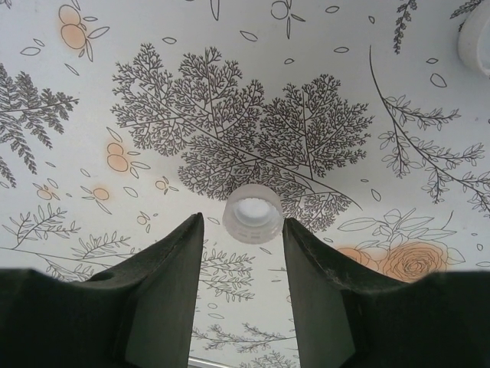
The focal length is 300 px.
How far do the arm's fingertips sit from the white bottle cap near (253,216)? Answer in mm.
Approximately 6mm.

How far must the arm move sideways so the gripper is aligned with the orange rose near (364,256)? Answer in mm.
72mm to the right.

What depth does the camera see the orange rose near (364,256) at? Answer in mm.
It's roughly 178mm from the lens.

